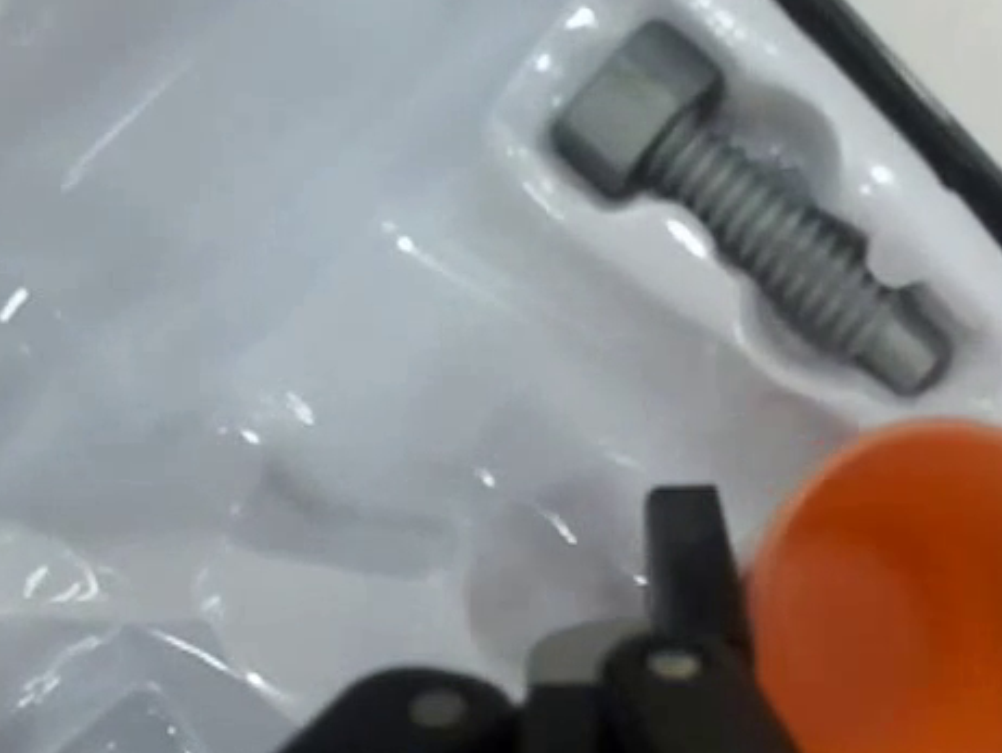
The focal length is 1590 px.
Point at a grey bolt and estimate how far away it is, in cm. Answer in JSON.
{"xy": [640, 146], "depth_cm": 18.6}
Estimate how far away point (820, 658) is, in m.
0.157
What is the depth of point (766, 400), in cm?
19.5
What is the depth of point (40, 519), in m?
0.202
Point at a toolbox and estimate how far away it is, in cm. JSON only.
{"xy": [369, 205], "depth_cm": 22.2}
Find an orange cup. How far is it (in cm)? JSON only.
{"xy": [938, 569], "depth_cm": 15.9}
